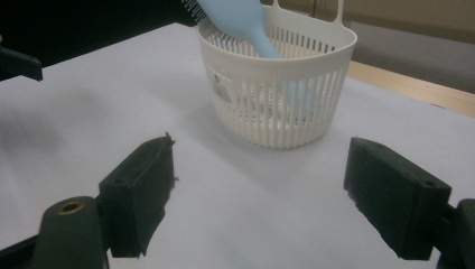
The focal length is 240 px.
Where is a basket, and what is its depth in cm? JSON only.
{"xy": [280, 79], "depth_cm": 20.3}
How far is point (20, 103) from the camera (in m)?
0.36
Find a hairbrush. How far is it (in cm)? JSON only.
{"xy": [235, 19], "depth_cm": 24.8}
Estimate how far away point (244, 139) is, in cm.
27.0
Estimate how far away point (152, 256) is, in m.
0.18
